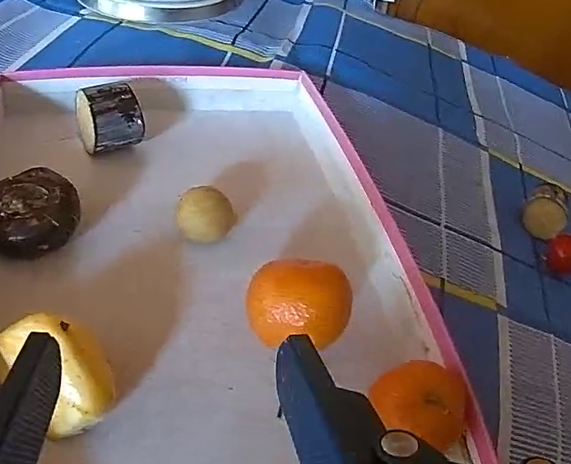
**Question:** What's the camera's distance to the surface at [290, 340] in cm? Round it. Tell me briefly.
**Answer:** About 12 cm from the camera.

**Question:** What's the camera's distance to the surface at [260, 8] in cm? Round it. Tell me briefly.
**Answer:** About 44 cm from the camera.

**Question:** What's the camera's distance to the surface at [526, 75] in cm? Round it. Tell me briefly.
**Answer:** About 50 cm from the camera.

